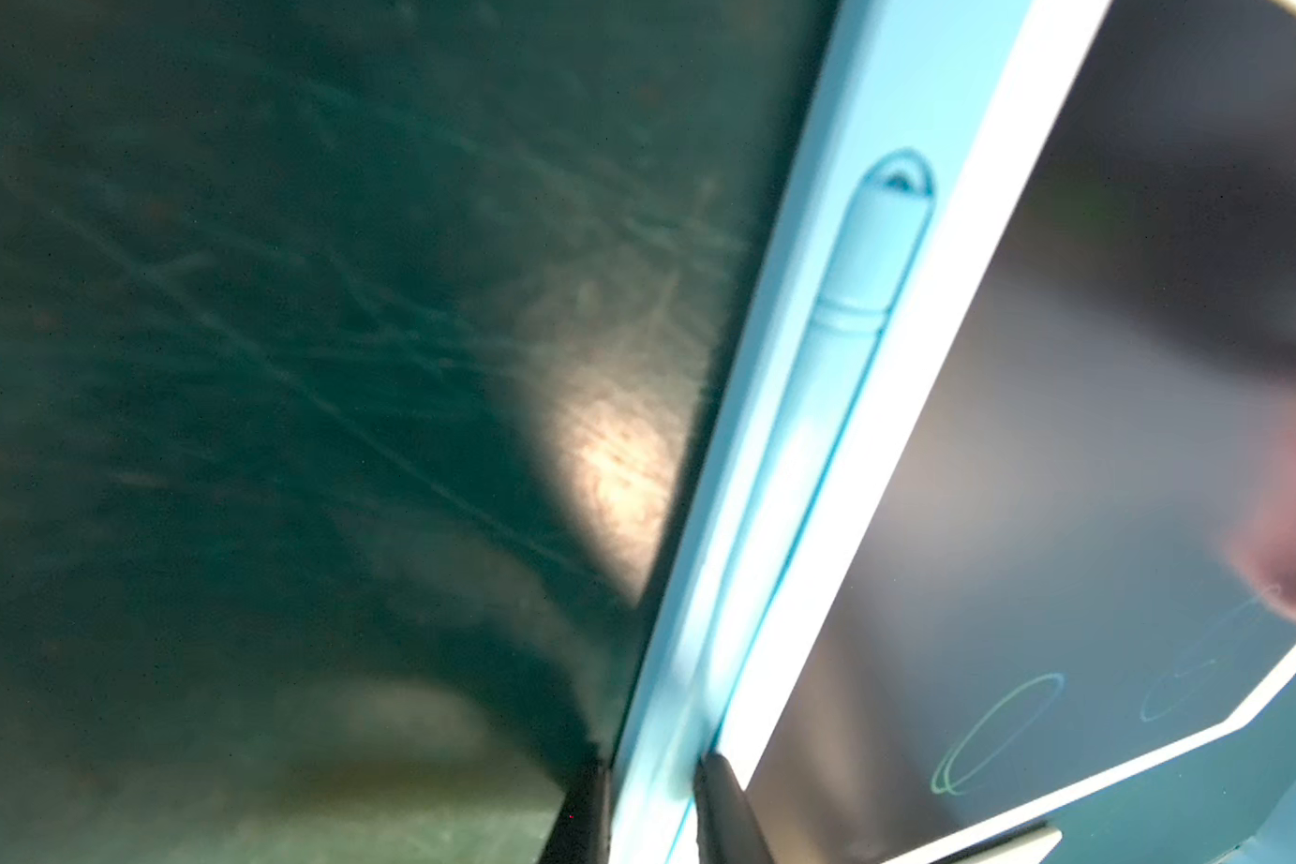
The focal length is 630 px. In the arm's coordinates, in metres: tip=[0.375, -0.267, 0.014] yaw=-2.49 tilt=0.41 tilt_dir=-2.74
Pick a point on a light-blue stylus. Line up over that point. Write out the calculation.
Light-blue stylus: pixel (853, 346)
Where the gripper would land: (658, 728)
Error right in the picture ≈ 0.020 m
Error up in the picture ≈ 0.062 m
Picture right, in the arm's axes = (cos(yaw), sin(yaw)) = (cos(-2.49), sin(-2.49)) = (-0.795, -0.606)
Picture up, in the arm's axes = (-sin(yaw), cos(yaw)) = (0.606, -0.795)
Move = error right × picture right + error up × picture up = 0.020 × (-0.795, -0.606) + 0.062 × (0.606, -0.795) = (0.022, -0.061) m
Goal = tip + move = (0.375, -0.267) + (0.022, -0.061) = (0.397, -0.328) m
Distance to move = √(0.022² + (-0.061)²) = 0.065 m
Already lined up (within 0.02 m)? 0.065 ≥ 0.02, so no
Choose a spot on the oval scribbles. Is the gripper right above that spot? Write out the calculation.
Oval scribbles: pixel (993, 730)
Where the gripper would land: (658, 728)
Error right in the picture ≈ 0.078 m
Error up in the picture ≈ -0.042 m
Picture right, in the arm's axes = (cos(yaw), sin(yaw)) = (cos(-2.49), sin(-2.49)) = (-0.795, -0.606)
Picture up, in the arm's axes = (-sin(yaw), cos(yaw)) = (0.606, -0.795)
Move = error right × picture right + error up × picture up = 0.078 × (-0.795, -0.606) + (-0.042) × (0.606, -0.795) = (-0.087, -0.014) m
Goal = tip + move = (0.375, -0.267) + (-0.087, -0.014) = (0.288, -0.281) m
Distance to move = √((-0.087)² + (-0.014)²) = 0.088 m
Lined up (within 0.02 m)? 0.088 ≥ 0.02, so no
